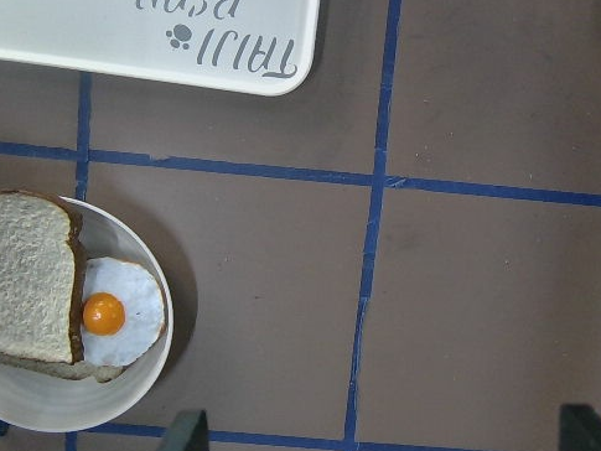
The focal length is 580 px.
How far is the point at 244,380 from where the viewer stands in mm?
509

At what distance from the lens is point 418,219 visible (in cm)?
48.2

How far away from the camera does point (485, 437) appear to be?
0.511m

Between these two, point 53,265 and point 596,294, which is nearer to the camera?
point 53,265

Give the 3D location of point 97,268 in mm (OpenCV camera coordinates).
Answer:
(-162, 34, 475)

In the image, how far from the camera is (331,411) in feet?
1.678

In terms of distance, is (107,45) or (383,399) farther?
(383,399)

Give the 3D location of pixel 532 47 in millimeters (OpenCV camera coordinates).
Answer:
(189, -145, 457)

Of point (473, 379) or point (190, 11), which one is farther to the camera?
point (473, 379)

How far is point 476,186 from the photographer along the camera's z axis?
18.75 inches

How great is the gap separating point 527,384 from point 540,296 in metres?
0.081

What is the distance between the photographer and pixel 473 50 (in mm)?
459

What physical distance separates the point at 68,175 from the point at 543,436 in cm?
47.0

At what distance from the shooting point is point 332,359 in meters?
0.504

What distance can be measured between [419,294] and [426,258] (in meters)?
0.032

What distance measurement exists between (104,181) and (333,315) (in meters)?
0.222

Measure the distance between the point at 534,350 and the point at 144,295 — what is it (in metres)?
0.335

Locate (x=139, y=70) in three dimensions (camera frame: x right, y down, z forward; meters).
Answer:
(-0.129, -0.125, 0.468)

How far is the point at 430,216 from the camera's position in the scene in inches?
18.95

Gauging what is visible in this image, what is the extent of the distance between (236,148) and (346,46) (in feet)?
0.401

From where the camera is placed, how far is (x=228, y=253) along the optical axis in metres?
0.492
